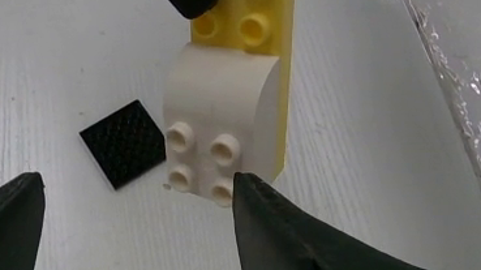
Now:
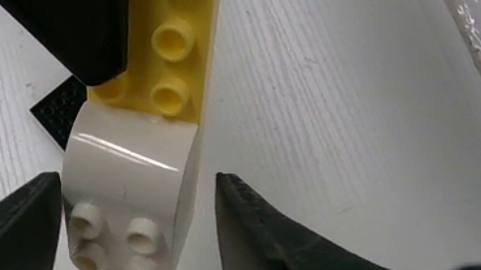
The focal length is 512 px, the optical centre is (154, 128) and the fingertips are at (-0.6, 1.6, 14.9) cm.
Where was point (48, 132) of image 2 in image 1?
[91, 153]
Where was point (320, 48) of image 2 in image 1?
[330, 118]
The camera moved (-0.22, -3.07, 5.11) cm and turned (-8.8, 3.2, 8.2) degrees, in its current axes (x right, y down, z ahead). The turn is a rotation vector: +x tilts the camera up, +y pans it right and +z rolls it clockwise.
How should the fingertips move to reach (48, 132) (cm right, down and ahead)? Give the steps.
Same point in image 1: (91, 153)
Lens distortion: small
With the camera's turn undone = (91, 153) rotated by (8.8, -3.2, -8.2) degrees = (60, 85)
Disparity in y = 85 - 132 = -47 px
Pixels from centre = 85 - 128 = -43 px
Depth = (focal length * move down - pixels from centre * move ahead) / disparity = (512 * (-3.07) - (-43) * 5.11) / (-47) = (-1571.84 - (-219.73)) / (-47) = -1352.11 / (-47) = 28.8 cm
Right of the camera = (x - centre x) * depth / focal length = (48 - 154) * 28.8 / 512 = -6.0 cm
Down from the camera = (y - centre y) * depth / focal length = (132 - 128) * 28.8 / 512 = 0.2 cm
Offset = (right, down, depth) - fingertips = (-6.0, 0.2, 28.8) - (-0.6, 1.6, 14.9) = (-5.4, -1.4, 13.9) cm
Would the fingertips close on that exact spot? no
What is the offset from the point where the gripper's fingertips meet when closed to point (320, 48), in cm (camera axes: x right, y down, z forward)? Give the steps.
Same point in image 1: (330, 118)
Lens distortion: small
With the camera's turn undone = (330, 118) rotated by (8.8, -3.2, -8.2) degrees = (293, 16)
Disparity in y = 16 - 48 = -32 px
Pixels from centre = 16 - 128 = -112 px
Depth = (focal length * move down - pixels from centre * move ahead) / disparity = (512 * (-3.07) - (-112) * 5.11) / (-32) = (-1571.84 - (-572.32)) / (-32) = -999.52 / (-32) = 31.2 cm
Right of the camera = (x - centre x) * depth / focal length = (320 - 154) * 31.2 / 512 = 10.1 cm
Down from the camera = (y - centre y) * depth / focal length = (48 - 128) * 31.2 / 512 = -4.9 cm
Offset = (right, down, depth) - fingertips = (10.1, -4.9, 31.2) - (-0.6, 1.6, 14.9) = (10.7, -6.5, 16.3) cm
Would the fingertips close on that exact spot? no
